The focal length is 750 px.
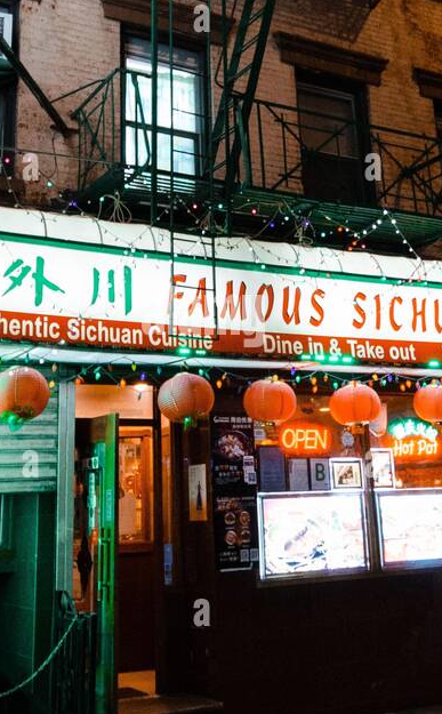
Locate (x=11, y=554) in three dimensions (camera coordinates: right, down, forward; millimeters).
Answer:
(-2402, 2270, 8500)

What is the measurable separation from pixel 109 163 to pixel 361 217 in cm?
334

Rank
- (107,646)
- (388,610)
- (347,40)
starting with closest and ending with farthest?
(107,646) → (388,610) → (347,40)

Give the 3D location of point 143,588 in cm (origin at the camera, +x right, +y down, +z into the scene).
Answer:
(-116, 344, 1102)

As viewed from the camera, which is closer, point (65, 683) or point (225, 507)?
point (65, 683)

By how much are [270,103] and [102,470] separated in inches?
216

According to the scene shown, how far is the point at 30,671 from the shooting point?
25.7ft

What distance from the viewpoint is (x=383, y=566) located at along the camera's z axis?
9.86 metres

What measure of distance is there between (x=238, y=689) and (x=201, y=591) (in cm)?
118

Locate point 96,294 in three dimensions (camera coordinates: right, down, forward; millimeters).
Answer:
(-1300, -648, 7778)

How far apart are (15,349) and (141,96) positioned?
159 inches

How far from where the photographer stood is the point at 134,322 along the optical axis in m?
7.92

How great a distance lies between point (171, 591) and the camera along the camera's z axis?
906cm

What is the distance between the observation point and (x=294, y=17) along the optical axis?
37.3 feet

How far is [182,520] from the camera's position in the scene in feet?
29.9

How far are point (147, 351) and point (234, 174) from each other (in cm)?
274

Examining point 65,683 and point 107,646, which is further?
point 107,646

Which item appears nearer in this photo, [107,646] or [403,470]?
[107,646]

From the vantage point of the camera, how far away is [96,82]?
30.2ft

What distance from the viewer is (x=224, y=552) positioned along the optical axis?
8.87 meters

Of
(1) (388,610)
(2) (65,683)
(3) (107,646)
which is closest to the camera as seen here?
(2) (65,683)

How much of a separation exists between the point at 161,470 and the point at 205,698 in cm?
272

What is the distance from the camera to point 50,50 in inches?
361
